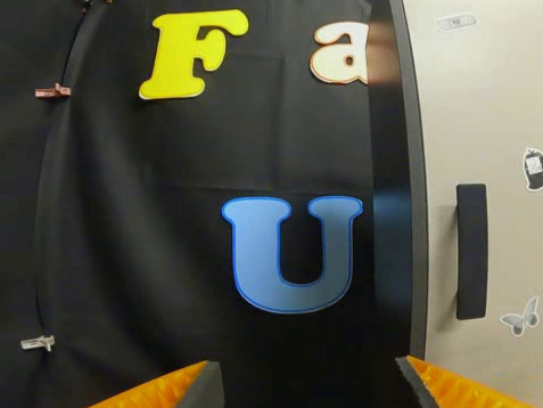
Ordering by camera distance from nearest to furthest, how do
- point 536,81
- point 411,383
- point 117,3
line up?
point 411,383 < point 536,81 < point 117,3

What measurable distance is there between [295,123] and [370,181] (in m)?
0.243

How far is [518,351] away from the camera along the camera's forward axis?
287 millimetres

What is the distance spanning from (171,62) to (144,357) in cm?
88.0

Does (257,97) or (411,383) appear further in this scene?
(257,97)

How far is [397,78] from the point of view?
1.243ft

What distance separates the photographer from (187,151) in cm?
86.1

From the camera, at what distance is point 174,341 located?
0.821 metres

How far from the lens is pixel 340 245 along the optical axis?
811 mm

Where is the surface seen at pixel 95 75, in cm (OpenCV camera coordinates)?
(-50.4, -39.8, 88.0)

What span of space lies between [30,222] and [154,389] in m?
0.849

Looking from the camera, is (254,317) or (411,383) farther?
(254,317)

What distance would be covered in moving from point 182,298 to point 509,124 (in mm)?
774

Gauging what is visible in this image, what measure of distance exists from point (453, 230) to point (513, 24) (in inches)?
11.79

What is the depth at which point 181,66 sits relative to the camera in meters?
0.890

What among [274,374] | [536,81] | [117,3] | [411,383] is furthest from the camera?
[117,3]

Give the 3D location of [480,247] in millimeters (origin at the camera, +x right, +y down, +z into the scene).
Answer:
(193, 48, 295)

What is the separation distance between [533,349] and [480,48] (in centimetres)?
38.4

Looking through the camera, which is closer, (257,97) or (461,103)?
(461,103)

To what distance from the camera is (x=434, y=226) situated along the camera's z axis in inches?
13.08

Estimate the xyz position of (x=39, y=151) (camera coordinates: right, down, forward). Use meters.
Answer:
(-0.608, -0.148, 0.800)

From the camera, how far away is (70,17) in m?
0.842

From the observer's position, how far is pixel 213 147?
0.860 metres
